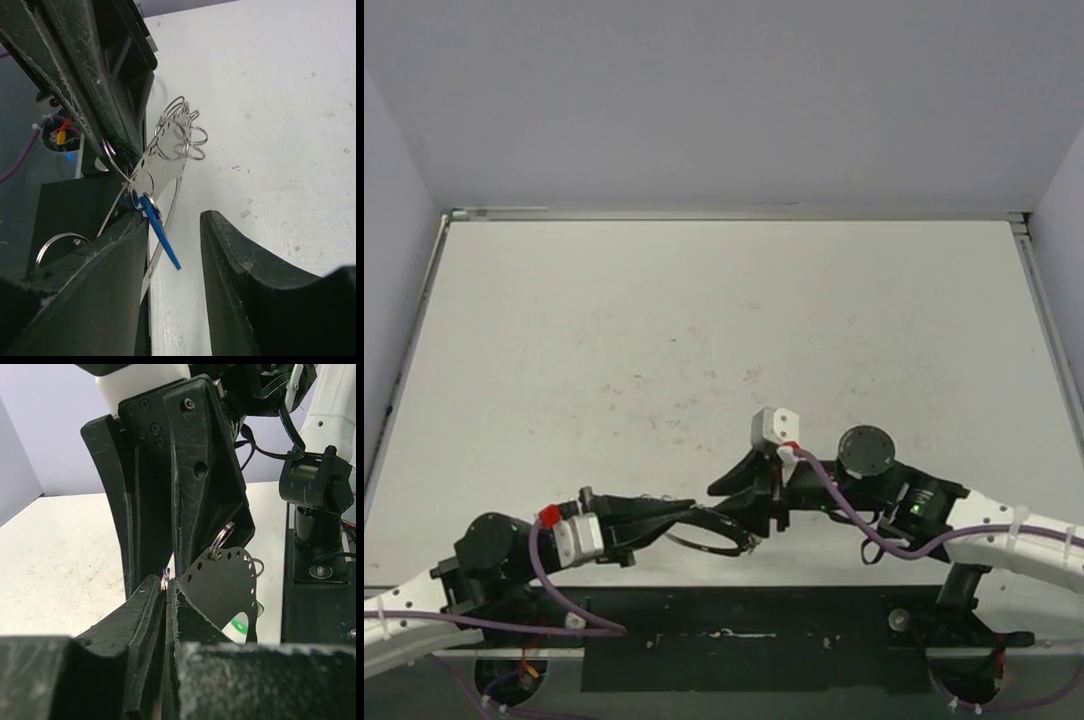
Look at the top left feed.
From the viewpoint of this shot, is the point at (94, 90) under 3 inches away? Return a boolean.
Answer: false
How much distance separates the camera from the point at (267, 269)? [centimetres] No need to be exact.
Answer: ~8 centimetres
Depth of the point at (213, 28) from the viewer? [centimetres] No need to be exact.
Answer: ~55 centimetres
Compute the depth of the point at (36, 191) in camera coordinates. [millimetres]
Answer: ~414 millimetres
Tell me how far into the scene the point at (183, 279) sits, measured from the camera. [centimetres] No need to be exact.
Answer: ~32 centimetres
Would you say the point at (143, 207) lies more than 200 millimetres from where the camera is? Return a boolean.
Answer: false
